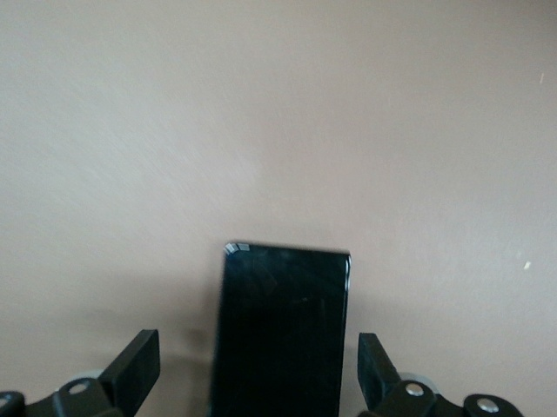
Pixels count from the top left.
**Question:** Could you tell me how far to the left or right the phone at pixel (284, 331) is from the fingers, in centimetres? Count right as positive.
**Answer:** 1.2

